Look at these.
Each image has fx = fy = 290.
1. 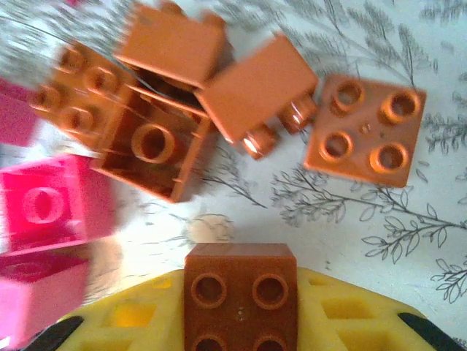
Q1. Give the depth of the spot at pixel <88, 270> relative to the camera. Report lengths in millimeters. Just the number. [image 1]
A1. 120

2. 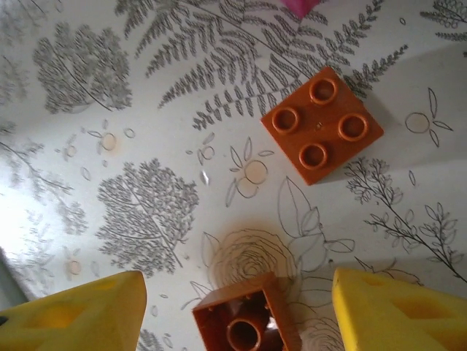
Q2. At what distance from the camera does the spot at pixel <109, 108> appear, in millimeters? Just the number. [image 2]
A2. 151

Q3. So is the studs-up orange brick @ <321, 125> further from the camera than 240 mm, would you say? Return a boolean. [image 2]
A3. False

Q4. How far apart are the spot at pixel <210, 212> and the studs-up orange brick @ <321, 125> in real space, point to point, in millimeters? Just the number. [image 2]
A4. 64

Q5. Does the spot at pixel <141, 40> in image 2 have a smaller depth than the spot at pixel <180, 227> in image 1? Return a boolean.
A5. False

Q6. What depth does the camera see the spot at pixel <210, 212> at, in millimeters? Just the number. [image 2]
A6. 133

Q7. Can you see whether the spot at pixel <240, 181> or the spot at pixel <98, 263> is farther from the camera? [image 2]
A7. spot at pixel <98, 263>

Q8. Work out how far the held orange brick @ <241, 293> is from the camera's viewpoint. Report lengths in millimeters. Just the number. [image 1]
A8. 79

